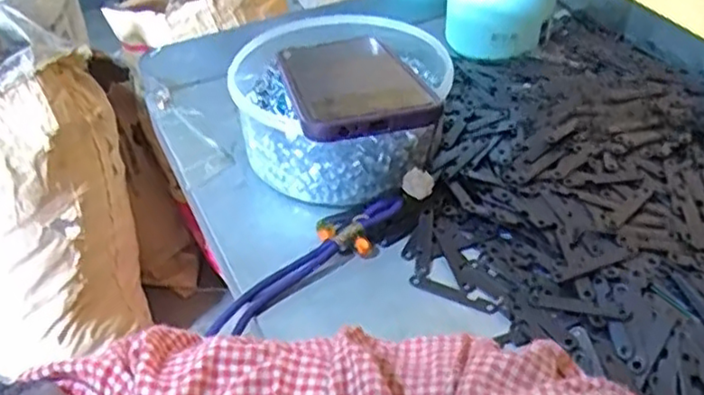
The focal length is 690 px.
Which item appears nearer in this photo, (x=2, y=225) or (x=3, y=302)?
(x=2, y=225)

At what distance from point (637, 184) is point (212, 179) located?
0.284m

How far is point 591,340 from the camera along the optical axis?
0.353m

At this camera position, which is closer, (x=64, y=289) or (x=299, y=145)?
(x=299, y=145)

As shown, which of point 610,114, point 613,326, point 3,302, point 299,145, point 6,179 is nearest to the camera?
point 613,326

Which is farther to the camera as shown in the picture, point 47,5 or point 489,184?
point 47,5

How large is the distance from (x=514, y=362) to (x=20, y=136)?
100.7cm

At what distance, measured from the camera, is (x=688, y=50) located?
554 mm

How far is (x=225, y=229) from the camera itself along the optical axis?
45.4cm

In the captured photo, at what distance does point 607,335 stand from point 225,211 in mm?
250

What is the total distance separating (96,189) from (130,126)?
322mm

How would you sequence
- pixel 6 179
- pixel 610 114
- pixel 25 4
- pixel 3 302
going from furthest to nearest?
pixel 25 4, pixel 3 302, pixel 6 179, pixel 610 114

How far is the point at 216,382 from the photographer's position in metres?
0.267

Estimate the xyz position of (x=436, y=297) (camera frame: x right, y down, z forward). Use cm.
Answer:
(4.8, 5.7, 39.5)

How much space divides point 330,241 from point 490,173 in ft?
0.387

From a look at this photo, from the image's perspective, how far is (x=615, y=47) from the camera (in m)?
0.574

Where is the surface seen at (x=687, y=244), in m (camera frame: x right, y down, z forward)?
(0.192, 0.027, 0.393)

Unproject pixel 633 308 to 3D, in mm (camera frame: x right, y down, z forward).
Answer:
(147, 58, 360)

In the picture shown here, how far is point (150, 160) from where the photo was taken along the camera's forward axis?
154.0 cm

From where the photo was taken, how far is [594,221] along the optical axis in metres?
0.408

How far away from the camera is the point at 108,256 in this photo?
4.043ft

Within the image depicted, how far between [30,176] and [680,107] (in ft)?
3.185

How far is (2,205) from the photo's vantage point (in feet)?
3.558
